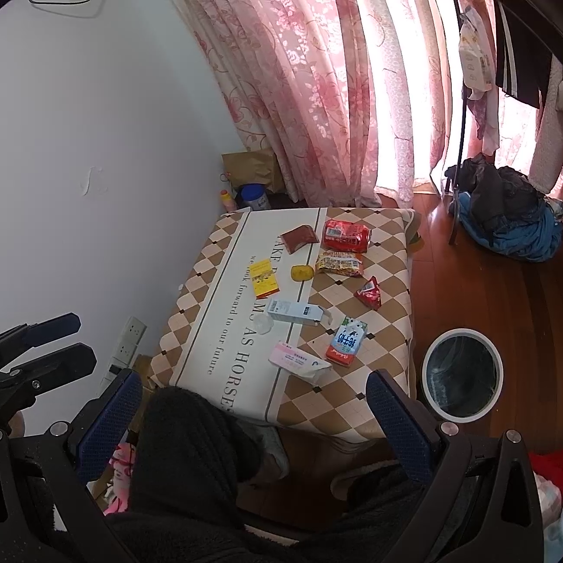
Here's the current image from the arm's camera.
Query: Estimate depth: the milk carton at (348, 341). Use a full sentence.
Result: Relative to the camera, the milk carton at (348, 341) sits at a depth of 47.8 centimetres.
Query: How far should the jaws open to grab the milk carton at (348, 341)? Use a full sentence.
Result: A gripper closing on the milk carton at (348, 341) needs an opening of about 5.3 centimetres.
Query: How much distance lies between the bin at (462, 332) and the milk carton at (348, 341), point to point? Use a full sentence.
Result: Taking depth into account, the bin at (462, 332) and the milk carton at (348, 341) are 37.5 centimetres apart.
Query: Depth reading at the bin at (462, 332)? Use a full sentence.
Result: The bin at (462, 332) has a depth from the camera of 54.0 centimetres.
